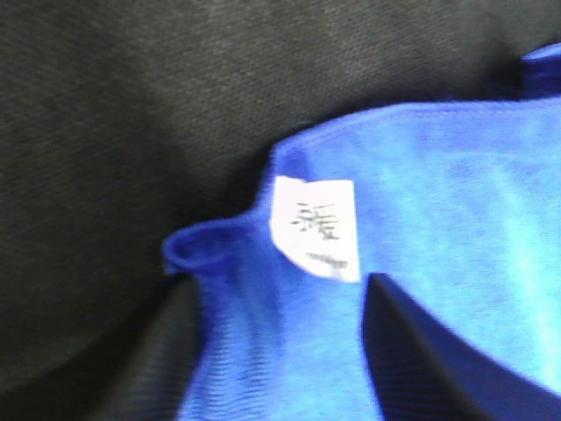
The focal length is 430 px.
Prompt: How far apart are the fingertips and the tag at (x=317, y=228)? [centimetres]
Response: 2.4 centimetres.

